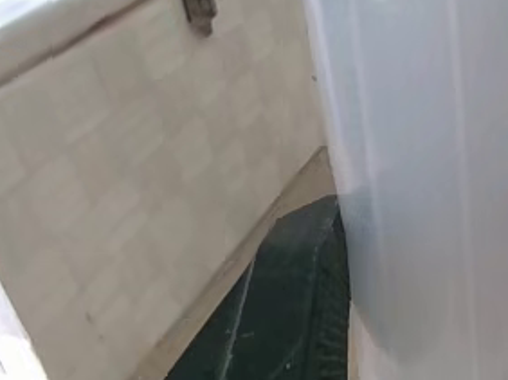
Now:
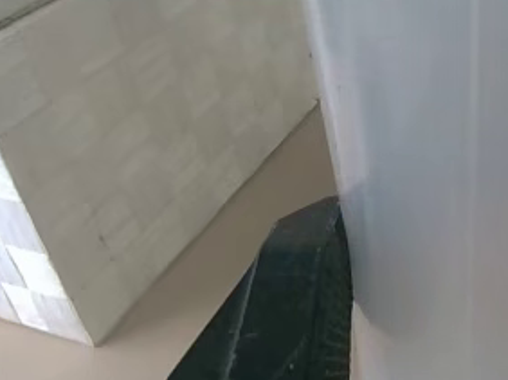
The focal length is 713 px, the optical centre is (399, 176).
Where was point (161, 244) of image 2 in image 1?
[152, 319]
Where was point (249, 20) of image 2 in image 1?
[240, 77]
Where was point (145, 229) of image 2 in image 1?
[134, 305]
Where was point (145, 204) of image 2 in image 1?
[134, 278]
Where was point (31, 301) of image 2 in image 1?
out of view
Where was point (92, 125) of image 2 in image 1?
[77, 197]
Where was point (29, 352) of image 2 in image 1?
out of view
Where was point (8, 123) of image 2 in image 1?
out of view
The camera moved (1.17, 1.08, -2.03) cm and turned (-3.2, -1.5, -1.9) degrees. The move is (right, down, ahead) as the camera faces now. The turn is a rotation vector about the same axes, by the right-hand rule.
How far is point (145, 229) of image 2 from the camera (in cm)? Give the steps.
Same point in image 1: (134, 305)
Lens distortion: small
Corrected for the turn = (134, 305) rotated by (3.2, 1.5, 1.9) degrees = (154, 255)
Shift in y = 255 - 229 = 26 px
Pixels from centre = 255 - 176 = 79 px
Depth = (focal length * move down - pixels from centre * move ahead) / shift = (713 * 1.08 - 79 * (-2.03)) / 26 = (770.04 - (-160.37)) / 26 = 930.41 / 26 = 35.8 cm
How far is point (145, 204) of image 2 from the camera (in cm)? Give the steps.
Same point in image 1: (134, 278)
Lens distortion: small
Corrected for the turn = (134, 278) rotated by (3.2, 1.5, 1.9) degrees = (154, 229)
Shift in y = 229 - 204 = 25 px
Pixels from centre = 229 - 176 = 53 px
Depth = (focal length * move down - pixels from centre * move ahead) / shift = (713 * 1.08 - 53 * (-2.03)) / 25 = (770.04 - (-107.59)) / 25 = 877.63 / 25 = 35.1 cm
